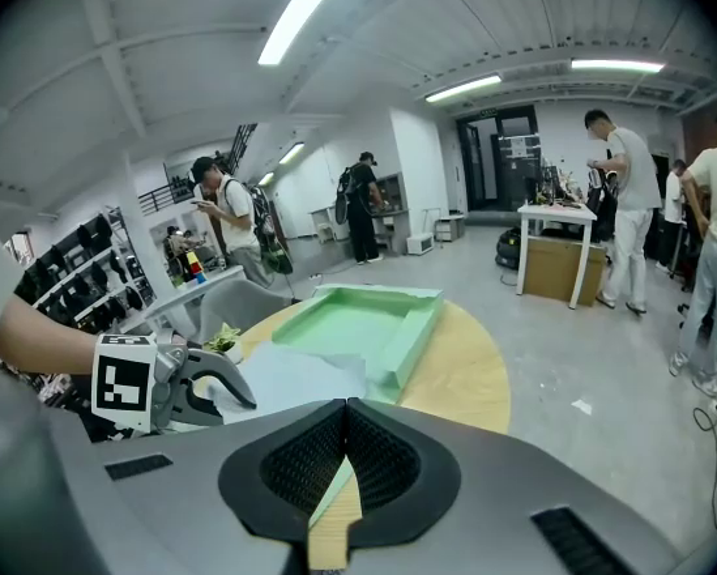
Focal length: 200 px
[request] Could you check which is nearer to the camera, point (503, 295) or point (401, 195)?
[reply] point (503, 295)
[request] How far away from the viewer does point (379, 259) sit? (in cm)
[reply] 333 centimeters
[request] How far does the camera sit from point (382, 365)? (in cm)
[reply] 26 centimeters
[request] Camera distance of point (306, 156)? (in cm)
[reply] 431 centimeters
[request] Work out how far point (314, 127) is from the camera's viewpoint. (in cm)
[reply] 362 centimeters
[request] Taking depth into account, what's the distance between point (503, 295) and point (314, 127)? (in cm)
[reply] 464 centimeters
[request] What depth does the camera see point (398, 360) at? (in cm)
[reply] 25 centimeters
